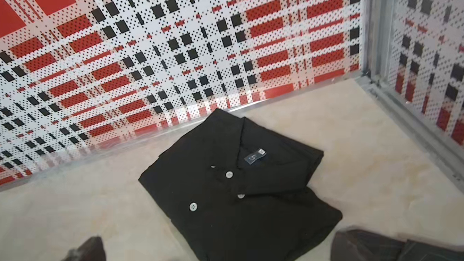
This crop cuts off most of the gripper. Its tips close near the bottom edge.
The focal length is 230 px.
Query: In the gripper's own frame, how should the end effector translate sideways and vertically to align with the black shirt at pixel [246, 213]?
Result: Right: 0.047 meters and down: 0.182 meters
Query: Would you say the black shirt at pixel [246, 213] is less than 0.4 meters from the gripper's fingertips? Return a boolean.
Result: True
